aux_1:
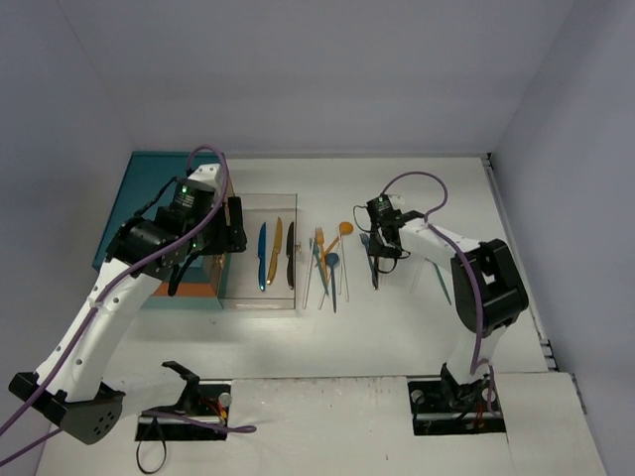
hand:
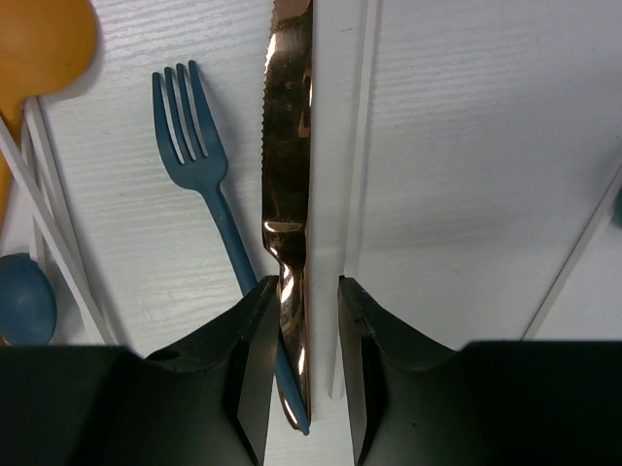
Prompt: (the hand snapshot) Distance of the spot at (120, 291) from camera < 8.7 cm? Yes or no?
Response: No.

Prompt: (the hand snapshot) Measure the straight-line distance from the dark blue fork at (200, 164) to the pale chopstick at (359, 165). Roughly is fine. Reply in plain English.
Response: They're about 6 cm apart.

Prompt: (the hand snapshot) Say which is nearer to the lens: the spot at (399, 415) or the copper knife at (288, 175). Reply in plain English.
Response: The spot at (399, 415) is closest.

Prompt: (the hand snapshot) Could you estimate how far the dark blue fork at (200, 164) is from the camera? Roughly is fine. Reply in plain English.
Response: Estimated at 14 cm.

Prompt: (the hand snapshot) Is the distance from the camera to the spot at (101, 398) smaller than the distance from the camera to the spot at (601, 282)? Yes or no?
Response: Yes.

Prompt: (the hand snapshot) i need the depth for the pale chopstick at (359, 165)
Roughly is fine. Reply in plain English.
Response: It's about 16 cm away.

